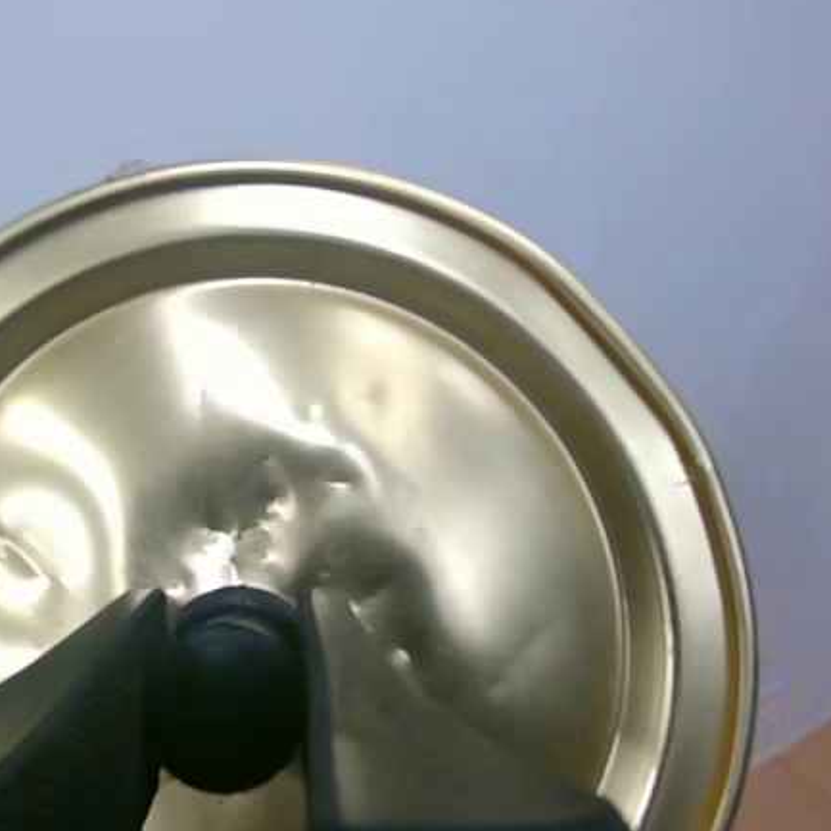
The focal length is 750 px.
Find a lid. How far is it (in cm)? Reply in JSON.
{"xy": [208, 377], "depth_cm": 14.3}
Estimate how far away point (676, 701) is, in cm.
13.3
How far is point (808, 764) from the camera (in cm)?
54.2
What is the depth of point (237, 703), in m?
0.11
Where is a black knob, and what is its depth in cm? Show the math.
Position in the image: (229, 699)
Endpoints: (227, 588), (227, 791)
Span in the image = 791 - 588 = 203 px
True span: about 3.1 cm
Depth = focal length * true span / span in the image = 750 * 3.1 / 203 = 11.5 cm
